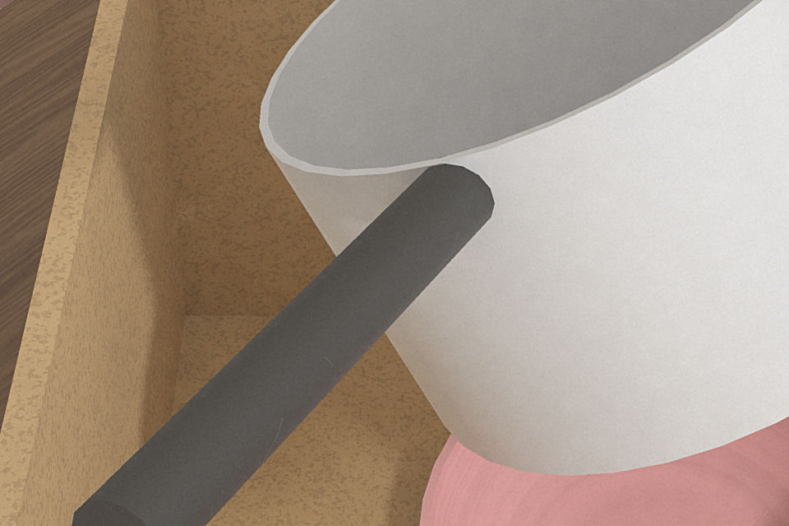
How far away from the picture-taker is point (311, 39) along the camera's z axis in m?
0.679

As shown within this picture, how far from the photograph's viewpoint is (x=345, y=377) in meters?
0.918

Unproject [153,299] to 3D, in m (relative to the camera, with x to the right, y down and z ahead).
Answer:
(-0.099, 0.015, 0.836)

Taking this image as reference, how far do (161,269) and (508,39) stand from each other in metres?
0.211

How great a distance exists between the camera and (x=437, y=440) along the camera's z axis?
0.887m

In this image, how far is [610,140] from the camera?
0.535 m

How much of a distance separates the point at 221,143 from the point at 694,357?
1.192ft

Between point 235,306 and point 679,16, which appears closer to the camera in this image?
point 679,16

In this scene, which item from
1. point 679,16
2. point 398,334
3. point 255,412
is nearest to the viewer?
point 255,412

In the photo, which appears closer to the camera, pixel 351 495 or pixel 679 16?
pixel 679 16

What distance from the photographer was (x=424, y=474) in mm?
872

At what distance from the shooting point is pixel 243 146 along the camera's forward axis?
0.888 metres

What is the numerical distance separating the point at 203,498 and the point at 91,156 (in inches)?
10.83

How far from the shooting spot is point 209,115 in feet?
2.879

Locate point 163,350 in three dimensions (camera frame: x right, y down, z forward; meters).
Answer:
(-0.098, 0.037, 0.872)

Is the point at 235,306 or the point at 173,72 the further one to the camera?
the point at 235,306

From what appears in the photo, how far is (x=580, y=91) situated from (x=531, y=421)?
0.582 ft

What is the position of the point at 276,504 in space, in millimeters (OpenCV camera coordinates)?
(-49, 101, 859)

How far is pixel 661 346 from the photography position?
1.862ft

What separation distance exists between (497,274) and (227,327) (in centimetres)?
39.5

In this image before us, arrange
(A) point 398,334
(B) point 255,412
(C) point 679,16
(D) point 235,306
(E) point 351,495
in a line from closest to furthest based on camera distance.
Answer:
(B) point 255,412
(A) point 398,334
(C) point 679,16
(E) point 351,495
(D) point 235,306

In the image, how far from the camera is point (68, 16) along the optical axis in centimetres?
115.1

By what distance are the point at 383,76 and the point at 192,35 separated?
172 mm
